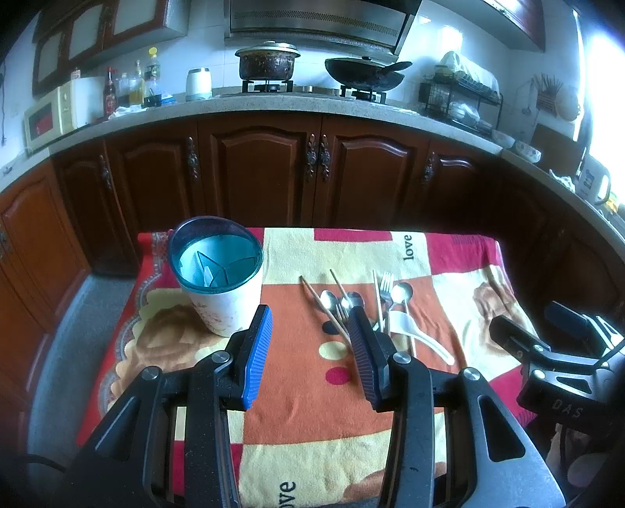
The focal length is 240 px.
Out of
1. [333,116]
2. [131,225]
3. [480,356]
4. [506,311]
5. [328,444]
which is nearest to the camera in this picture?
[328,444]

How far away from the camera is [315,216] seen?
2.926 feet

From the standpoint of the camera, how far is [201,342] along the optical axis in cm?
31.5

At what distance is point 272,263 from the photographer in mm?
431

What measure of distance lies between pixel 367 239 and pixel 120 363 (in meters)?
0.499

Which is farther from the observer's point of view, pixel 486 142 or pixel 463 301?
pixel 486 142

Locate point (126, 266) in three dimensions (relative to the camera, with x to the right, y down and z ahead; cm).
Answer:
(-90.5, 5.3, 94.8)

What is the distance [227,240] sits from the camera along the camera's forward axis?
1.091ft

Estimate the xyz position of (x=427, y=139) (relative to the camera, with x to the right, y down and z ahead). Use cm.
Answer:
(42.6, -41.6, 71.3)

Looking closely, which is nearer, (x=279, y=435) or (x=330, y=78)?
(x=279, y=435)

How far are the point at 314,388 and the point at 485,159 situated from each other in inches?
41.61

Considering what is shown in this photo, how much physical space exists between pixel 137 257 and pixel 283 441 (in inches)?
41.77

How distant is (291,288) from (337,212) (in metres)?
0.537

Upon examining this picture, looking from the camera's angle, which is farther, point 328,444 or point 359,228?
point 359,228

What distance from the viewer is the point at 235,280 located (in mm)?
294

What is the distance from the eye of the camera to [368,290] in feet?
1.394

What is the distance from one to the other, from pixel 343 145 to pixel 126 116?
0.763 metres

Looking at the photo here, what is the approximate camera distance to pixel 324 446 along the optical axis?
0.713ft

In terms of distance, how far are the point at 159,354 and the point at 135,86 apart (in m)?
1.137

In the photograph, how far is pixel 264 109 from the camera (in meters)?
0.612

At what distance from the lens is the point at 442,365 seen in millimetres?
306

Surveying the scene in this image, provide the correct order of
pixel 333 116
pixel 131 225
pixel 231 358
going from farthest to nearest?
pixel 131 225 → pixel 333 116 → pixel 231 358

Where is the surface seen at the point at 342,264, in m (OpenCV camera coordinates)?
(0.063, 0.016, 0.448)
